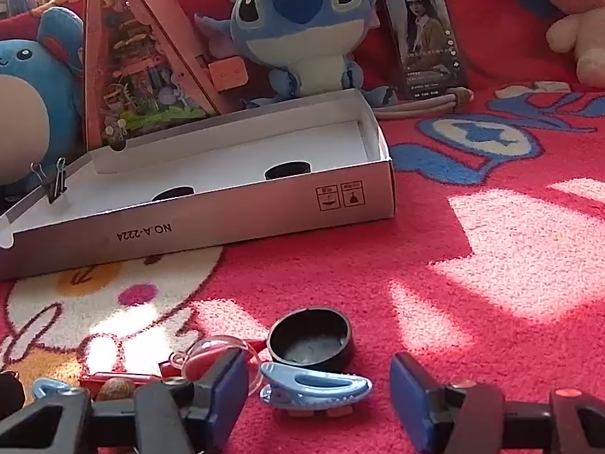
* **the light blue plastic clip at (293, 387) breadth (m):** 0.014
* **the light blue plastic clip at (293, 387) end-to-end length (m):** 0.032
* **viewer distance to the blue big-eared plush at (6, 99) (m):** 0.428
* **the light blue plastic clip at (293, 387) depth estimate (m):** 0.150
